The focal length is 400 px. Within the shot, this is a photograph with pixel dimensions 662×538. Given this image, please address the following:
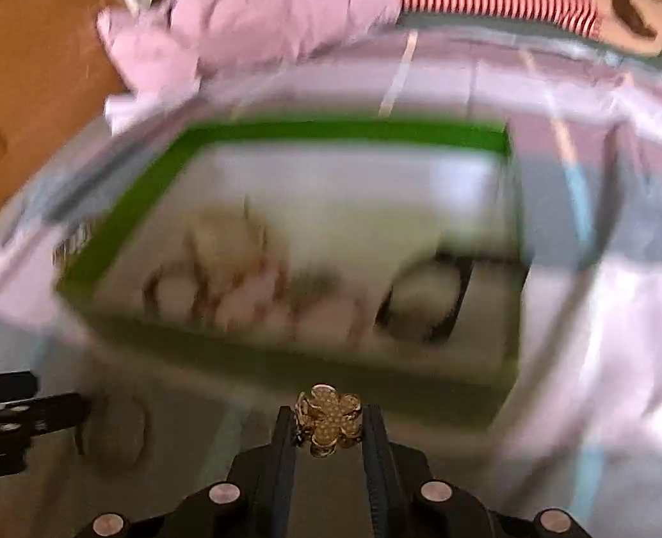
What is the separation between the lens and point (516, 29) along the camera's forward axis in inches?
26.99

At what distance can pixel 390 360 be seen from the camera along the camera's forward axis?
0.480ft

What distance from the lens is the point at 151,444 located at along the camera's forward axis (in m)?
0.206

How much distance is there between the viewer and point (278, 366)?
18.0 centimetres

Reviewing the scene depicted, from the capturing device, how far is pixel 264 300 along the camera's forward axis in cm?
26.7

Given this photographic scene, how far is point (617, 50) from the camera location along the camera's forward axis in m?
0.612

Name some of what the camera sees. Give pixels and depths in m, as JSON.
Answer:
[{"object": "bed", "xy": [625, 299], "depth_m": 0.207}]

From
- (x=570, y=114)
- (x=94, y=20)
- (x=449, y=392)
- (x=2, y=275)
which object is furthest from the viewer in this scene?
(x=94, y=20)

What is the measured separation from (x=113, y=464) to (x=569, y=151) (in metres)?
0.475

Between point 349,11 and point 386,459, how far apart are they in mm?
734

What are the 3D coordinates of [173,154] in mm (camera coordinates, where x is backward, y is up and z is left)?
(-317, 103, 137)

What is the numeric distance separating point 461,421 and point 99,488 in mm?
220

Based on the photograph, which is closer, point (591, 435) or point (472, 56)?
point (591, 435)

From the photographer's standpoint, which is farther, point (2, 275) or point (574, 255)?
point (2, 275)

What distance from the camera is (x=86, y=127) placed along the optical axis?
1.882 ft

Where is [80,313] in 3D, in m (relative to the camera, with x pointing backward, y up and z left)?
(-0.220, -0.024, 0.163)

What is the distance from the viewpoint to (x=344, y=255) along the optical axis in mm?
283

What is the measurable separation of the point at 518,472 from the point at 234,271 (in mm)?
226
